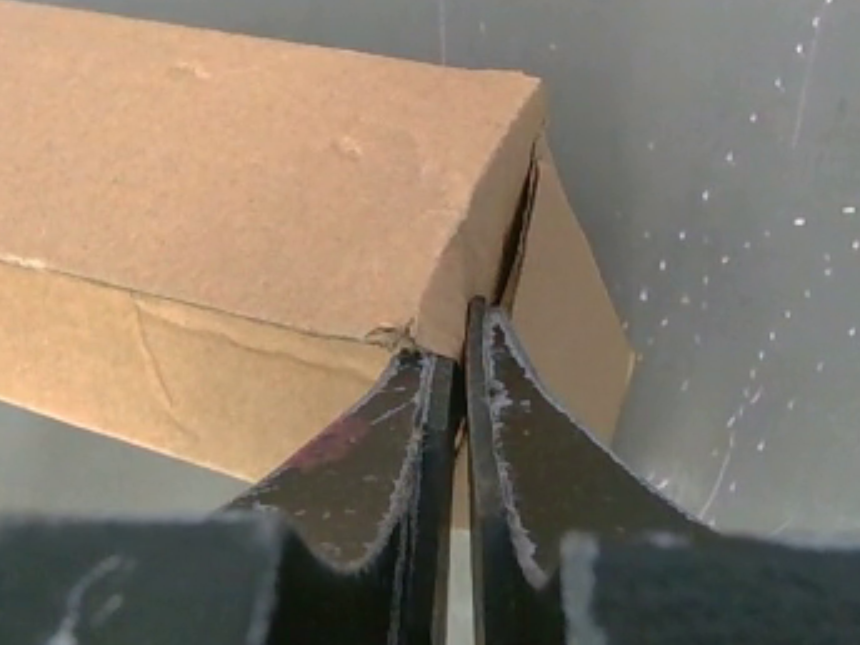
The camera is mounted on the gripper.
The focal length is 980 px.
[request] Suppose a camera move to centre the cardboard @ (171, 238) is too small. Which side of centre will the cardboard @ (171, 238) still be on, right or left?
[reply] left
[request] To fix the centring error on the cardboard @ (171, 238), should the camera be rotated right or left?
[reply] left
